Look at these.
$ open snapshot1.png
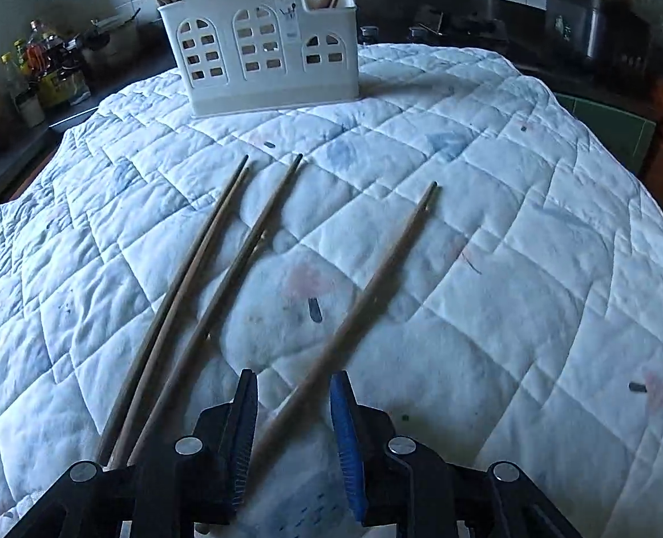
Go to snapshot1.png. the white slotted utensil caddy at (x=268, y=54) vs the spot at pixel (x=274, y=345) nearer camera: spot at pixel (x=274, y=345)
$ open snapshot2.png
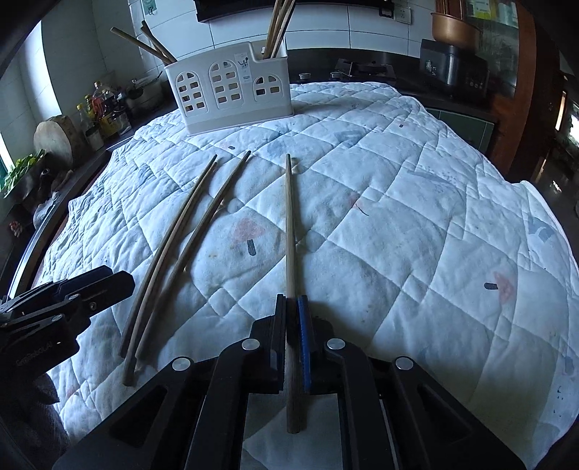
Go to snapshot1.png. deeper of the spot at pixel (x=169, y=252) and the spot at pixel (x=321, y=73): spot at pixel (x=321, y=73)
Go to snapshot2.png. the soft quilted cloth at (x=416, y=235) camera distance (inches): 5.9
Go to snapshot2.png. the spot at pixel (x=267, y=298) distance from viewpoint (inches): 5.3
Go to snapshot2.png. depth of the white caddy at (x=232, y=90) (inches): 10.8
